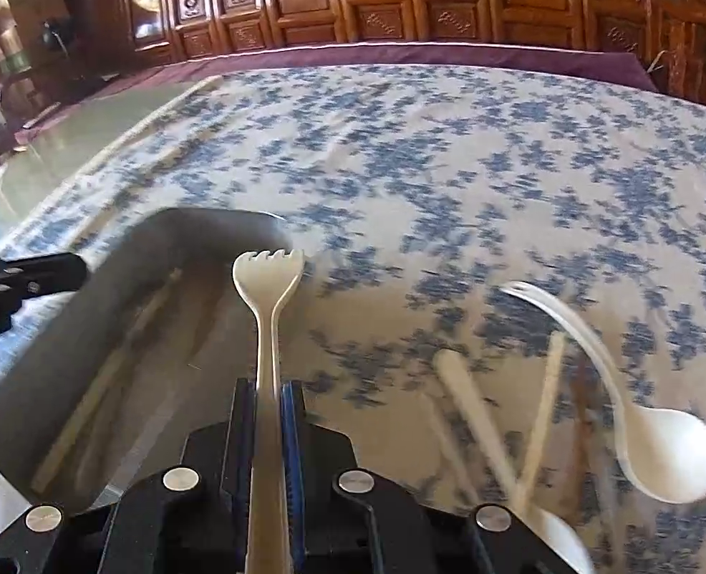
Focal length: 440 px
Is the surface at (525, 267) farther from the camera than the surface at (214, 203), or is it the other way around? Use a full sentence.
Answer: Measured from the camera, the farther of the surface at (525, 267) and the surface at (214, 203) is the surface at (214, 203).
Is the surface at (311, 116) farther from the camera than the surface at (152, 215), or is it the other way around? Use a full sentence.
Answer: Measured from the camera, the farther of the surface at (311, 116) and the surface at (152, 215) is the surface at (311, 116).
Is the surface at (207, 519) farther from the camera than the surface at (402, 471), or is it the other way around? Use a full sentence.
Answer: Measured from the camera, the farther of the surface at (207, 519) and the surface at (402, 471) is the surface at (402, 471).
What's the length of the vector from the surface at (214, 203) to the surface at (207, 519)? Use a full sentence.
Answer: The vector from the surface at (214, 203) to the surface at (207, 519) has a length of 35.4 cm.
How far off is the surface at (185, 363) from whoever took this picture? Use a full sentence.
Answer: Along the camera's viewing axis, the surface at (185, 363) is 25.4 cm out.
